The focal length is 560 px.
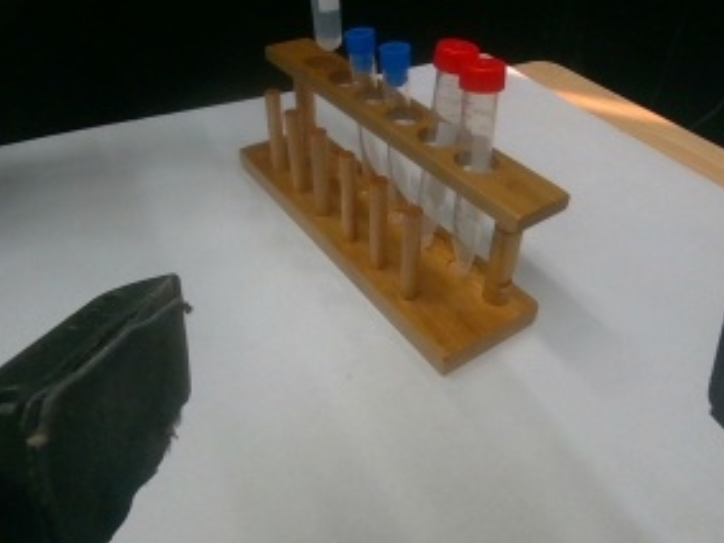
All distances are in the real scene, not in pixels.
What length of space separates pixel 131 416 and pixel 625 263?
1.104 ft

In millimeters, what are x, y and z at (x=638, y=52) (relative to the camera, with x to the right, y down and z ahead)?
(719, -570, 1391)

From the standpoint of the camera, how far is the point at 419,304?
296 millimetres

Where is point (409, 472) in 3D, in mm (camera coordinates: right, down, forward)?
(21, 87, 240)

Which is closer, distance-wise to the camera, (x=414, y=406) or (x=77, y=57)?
(x=414, y=406)

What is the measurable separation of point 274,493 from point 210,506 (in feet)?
0.09

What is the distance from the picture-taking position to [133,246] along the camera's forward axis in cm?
35.8

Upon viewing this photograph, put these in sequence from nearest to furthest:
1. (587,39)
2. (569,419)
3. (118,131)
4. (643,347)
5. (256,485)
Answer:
(256,485)
(569,419)
(643,347)
(118,131)
(587,39)

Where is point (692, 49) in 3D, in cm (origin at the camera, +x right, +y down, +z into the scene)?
(80.9, -54.4, 130.3)

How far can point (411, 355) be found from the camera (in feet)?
0.95

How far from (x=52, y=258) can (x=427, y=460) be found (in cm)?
26.0

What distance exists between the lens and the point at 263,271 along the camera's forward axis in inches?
13.36

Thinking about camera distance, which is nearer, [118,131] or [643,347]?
[643,347]

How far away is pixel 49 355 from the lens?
65mm

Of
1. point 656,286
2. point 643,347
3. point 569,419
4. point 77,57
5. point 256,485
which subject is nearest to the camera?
point 256,485

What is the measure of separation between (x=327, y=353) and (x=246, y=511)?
0.09 m

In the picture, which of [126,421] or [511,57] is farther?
[511,57]

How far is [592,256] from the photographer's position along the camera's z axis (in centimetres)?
34.9

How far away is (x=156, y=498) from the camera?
0.23 meters

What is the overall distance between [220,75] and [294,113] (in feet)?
3.15

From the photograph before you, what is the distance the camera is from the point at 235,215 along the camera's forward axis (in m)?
0.38

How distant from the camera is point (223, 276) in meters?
0.34

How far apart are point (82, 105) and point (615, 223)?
44.80 inches
